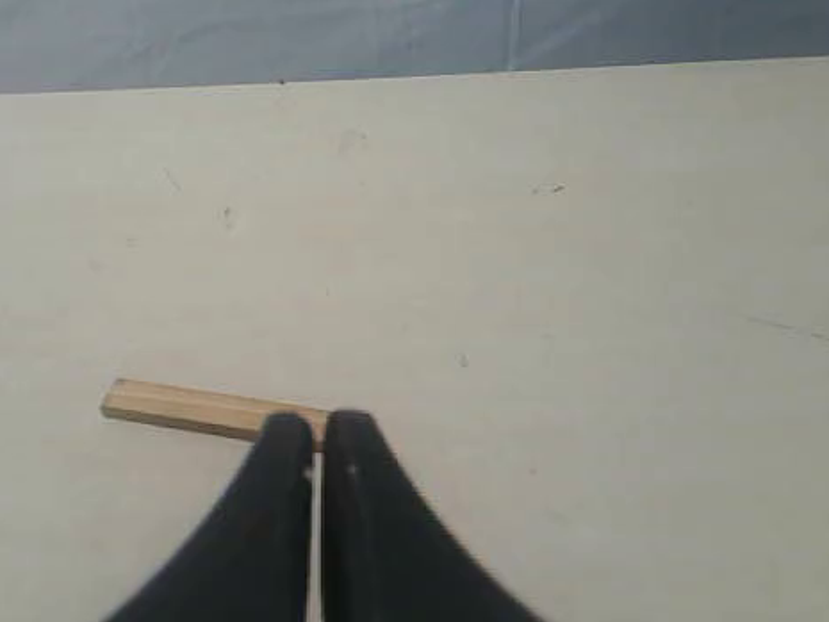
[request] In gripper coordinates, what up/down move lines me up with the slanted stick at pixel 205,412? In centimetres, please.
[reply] 13 centimetres down
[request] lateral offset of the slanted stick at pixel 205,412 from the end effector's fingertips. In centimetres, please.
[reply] 5 centimetres to the left
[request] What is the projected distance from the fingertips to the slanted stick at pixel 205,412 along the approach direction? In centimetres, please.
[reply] Approximately 23 centimetres
